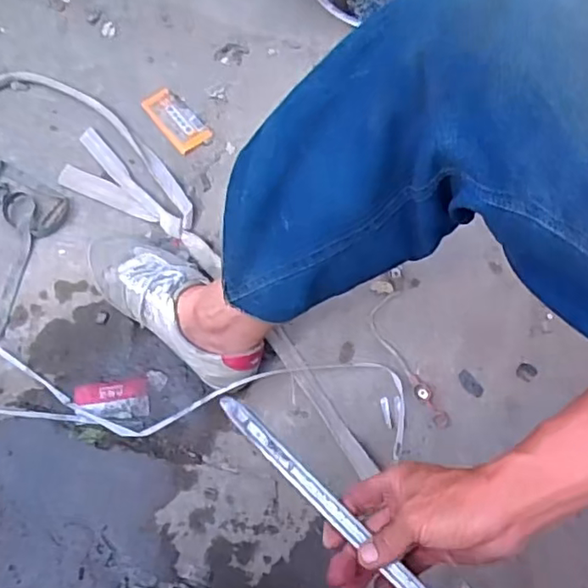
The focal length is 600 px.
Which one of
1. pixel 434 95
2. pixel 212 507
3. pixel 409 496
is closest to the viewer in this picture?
pixel 434 95

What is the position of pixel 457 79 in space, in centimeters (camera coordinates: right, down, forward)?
(10.0, -13.1, 37.0)

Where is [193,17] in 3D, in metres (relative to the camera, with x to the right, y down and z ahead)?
(-0.149, -0.413, 0.925)

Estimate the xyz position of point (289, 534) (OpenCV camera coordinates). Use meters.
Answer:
(-0.005, 0.272, 0.662)

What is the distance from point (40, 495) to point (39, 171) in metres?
0.439

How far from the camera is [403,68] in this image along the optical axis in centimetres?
39.6

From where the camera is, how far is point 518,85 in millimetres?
358

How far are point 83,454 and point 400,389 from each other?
386 mm

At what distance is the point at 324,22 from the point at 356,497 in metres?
0.710

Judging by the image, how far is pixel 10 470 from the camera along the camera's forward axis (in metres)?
0.712

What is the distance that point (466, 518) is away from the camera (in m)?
0.407

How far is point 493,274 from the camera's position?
759 millimetres

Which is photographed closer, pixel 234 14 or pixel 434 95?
pixel 434 95

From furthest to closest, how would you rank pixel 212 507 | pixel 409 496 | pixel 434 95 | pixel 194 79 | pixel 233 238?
1. pixel 194 79
2. pixel 212 507
3. pixel 233 238
4. pixel 409 496
5. pixel 434 95

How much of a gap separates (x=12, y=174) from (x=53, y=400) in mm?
334

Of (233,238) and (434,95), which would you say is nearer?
(434,95)

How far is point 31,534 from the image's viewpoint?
681 mm

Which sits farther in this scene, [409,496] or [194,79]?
[194,79]

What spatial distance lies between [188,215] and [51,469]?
0.362 m

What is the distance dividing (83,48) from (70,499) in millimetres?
643

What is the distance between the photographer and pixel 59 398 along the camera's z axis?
0.744 meters

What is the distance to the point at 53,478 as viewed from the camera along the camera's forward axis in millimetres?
705

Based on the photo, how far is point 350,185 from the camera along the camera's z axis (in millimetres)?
463
